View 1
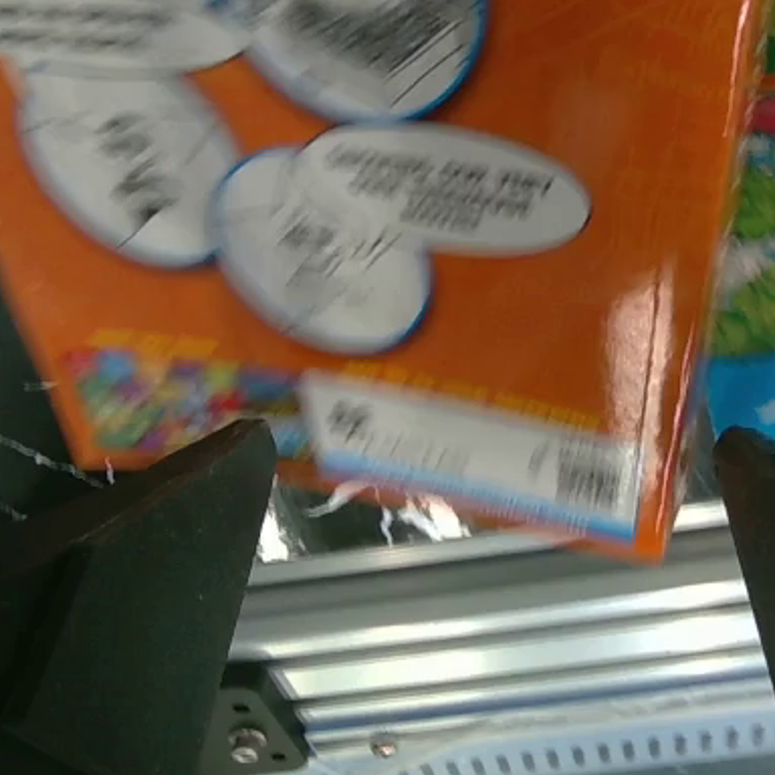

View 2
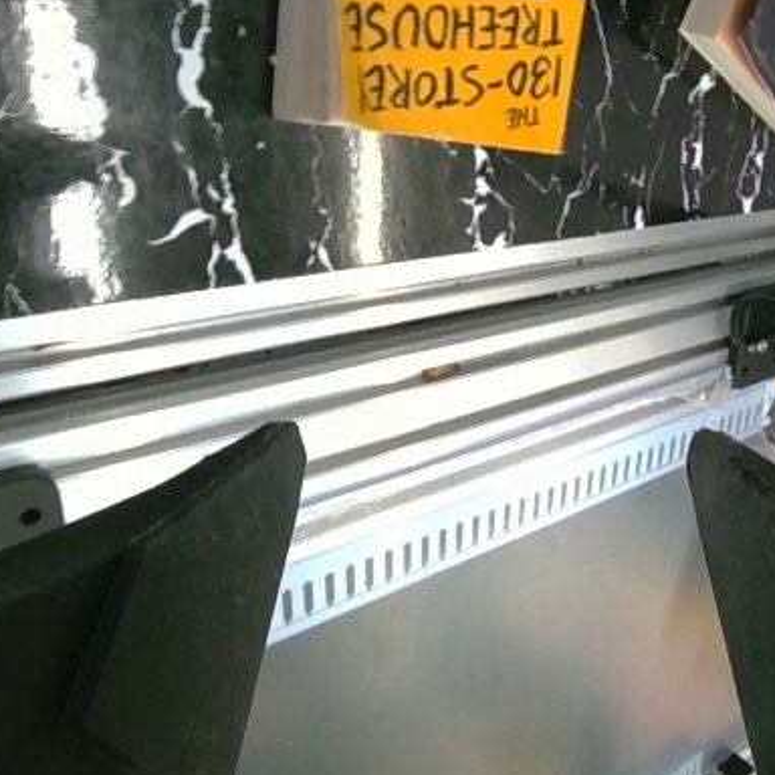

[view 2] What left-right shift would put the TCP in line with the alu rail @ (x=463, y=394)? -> Roughly 20mm to the left.
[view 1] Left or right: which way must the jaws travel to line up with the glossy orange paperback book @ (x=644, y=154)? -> Hmm, right.
